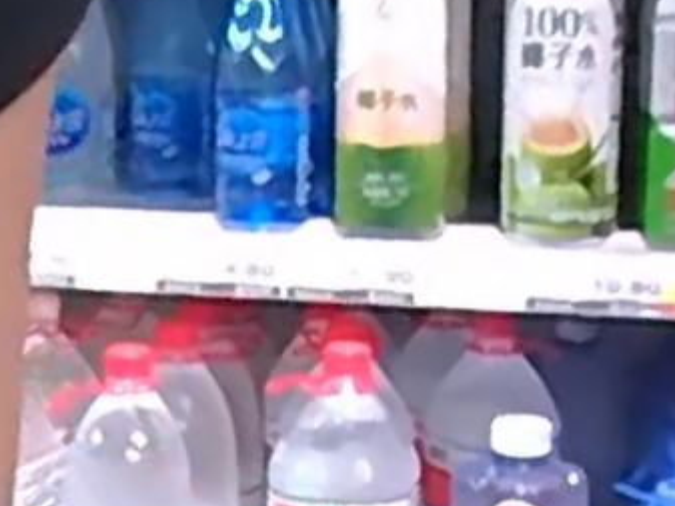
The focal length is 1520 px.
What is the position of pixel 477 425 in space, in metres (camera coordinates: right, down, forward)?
(0.111, 0.136, 1.205)

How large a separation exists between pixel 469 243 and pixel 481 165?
0.086m

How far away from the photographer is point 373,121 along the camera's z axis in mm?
1082

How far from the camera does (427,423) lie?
1227 millimetres

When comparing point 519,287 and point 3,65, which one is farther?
point 519,287

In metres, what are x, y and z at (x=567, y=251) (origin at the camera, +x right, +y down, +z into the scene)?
(0.165, -0.001, 1.086)

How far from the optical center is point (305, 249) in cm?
111.4

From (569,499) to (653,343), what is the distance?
1.017 feet

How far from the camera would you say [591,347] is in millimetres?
1316

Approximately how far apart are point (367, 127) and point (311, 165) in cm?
7.4

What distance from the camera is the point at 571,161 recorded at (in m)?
1.078

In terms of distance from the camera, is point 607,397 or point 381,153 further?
point 607,397

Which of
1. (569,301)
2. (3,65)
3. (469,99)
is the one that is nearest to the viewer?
(3,65)

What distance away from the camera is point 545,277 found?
107.3cm

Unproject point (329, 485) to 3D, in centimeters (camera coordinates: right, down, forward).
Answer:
(-0.5, 15.7, 103.5)

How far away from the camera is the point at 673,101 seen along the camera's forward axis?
106.4 cm

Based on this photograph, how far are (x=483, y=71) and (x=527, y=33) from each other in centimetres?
7.2

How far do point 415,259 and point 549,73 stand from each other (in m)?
0.165

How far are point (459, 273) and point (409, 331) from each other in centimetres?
18.4

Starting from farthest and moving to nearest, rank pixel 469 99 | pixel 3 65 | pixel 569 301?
pixel 469 99 → pixel 569 301 → pixel 3 65

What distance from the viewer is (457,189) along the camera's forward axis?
3.855 ft

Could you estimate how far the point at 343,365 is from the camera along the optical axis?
1047 mm

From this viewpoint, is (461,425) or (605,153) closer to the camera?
(605,153)
